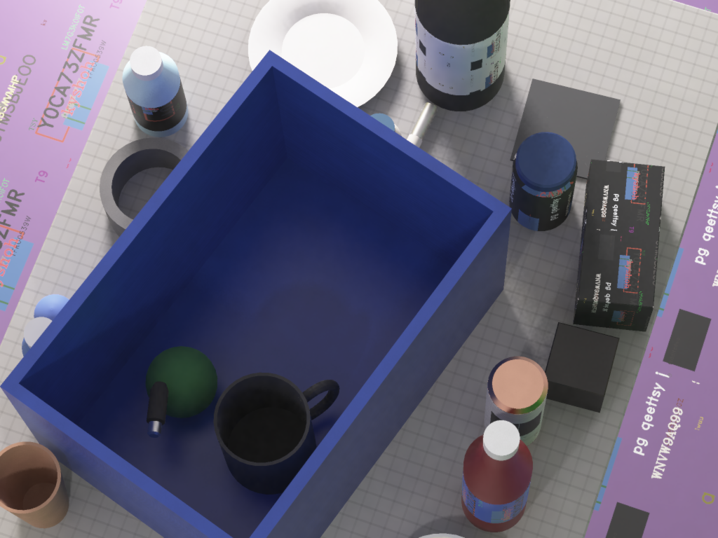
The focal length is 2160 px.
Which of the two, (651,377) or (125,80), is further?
(651,377)

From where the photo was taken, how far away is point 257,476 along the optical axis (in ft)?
6.36

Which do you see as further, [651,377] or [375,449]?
[651,377]

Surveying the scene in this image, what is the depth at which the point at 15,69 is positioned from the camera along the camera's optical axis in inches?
112.17

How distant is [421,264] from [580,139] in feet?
0.66

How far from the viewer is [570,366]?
197.7cm

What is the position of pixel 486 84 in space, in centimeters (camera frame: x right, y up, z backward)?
(12.3, 17.8, -208.2)

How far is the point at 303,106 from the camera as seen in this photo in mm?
1948

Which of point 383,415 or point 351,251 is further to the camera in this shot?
point 351,251

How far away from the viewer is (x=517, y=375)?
1.90 metres

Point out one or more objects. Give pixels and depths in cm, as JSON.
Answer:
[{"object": "jar", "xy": [543, 181], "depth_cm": 197.3}, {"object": "bottle", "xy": [496, 478], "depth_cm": 183.4}]

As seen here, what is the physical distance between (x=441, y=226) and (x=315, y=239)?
154 mm

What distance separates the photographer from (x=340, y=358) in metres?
2.04

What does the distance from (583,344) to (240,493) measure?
0.35 m

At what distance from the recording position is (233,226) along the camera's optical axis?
2091 mm

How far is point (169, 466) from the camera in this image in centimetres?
201.5

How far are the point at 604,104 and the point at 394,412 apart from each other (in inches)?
15.71

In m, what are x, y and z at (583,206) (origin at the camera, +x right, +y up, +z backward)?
(0.217, 0.061, -2.090)
